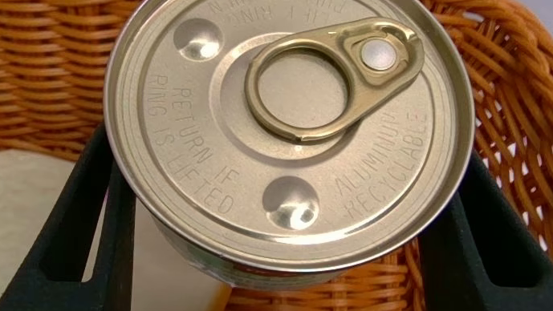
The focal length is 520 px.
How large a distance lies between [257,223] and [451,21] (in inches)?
5.61

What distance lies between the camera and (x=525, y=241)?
92mm

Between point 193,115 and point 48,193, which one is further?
point 48,193

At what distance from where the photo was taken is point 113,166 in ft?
0.334

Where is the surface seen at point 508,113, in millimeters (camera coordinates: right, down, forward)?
(80, -15, 189)

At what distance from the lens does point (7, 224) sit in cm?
15.4

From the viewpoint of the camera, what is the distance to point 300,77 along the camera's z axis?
9.8 cm

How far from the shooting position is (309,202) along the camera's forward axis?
0.090 m

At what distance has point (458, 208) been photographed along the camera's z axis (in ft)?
0.317

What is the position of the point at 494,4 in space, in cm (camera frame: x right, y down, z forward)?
(7.7, -5.4, 19.3)

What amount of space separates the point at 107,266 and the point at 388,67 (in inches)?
2.42

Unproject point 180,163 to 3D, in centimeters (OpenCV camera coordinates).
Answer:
(-1.7, 0.1, 9.0)

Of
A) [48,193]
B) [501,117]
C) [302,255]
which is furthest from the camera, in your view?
[501,117]

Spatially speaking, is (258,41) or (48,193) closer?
(258,41)

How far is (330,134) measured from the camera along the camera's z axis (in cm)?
9.3

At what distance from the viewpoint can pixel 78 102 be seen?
0.205m

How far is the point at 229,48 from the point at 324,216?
3.7 centimetres

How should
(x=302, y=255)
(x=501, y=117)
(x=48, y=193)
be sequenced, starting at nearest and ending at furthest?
1. (x=302, y=255)
2. (x=48, y=193)
3. (x=501, y=117)

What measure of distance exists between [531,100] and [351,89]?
111 mm

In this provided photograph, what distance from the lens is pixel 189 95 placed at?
9.5 cm

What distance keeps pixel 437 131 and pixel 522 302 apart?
0.032 metres

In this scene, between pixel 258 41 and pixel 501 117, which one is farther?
pixel 501 117
